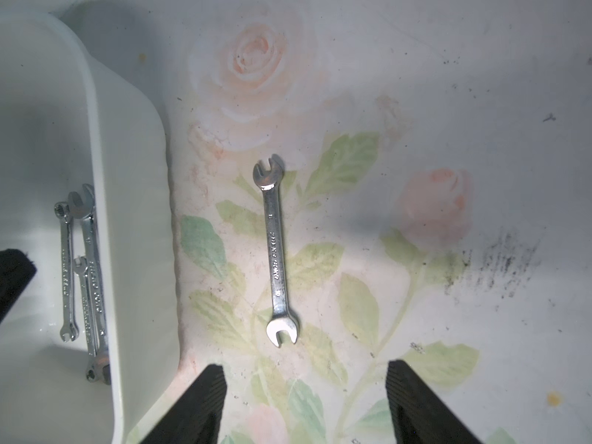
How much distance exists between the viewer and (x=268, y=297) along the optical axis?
0.18 m

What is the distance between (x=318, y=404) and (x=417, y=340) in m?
0.08

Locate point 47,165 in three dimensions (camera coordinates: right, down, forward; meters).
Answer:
(-0.211, -0.045, 0.213)

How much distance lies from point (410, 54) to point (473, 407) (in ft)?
0.69

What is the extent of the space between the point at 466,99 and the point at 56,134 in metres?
0.31

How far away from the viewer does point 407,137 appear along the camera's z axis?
15.7 cm

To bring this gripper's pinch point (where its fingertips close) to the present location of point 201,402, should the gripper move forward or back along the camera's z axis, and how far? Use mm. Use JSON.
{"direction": "back", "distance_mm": 21}

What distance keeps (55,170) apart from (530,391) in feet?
1.24

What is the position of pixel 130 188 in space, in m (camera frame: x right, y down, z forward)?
(-0.095, -0.018, 0.143)

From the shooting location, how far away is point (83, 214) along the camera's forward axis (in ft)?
0.67

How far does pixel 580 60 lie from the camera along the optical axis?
13.7cm

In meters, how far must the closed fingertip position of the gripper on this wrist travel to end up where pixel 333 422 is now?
0.12

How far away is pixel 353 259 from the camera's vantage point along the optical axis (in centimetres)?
16.7

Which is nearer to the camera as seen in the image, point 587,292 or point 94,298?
point 587,292

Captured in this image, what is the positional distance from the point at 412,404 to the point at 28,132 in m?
0.32

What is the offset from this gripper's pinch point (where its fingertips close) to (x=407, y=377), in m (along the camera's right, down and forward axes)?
(0.035, -0.005, -0.014)

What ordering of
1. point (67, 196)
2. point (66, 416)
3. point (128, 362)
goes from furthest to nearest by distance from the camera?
point (67, 196) → point (66, 416) → point (128, 362)

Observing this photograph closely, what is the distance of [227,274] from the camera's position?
18.6 centimetres

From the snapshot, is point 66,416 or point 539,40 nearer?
point 539,40

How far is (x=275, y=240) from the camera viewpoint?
17.4cm

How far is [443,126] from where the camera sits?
0.500ft

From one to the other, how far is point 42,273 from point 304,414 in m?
0.25

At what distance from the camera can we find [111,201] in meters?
0.13

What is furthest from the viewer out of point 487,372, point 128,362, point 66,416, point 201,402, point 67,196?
point 67,196

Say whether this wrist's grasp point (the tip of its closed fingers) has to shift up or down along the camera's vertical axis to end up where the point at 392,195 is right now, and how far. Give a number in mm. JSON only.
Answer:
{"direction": "up", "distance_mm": 68}

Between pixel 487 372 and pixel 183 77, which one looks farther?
pixel 183 77

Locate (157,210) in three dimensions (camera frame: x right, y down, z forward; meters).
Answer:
(-0.093, -0.007, 0.168)
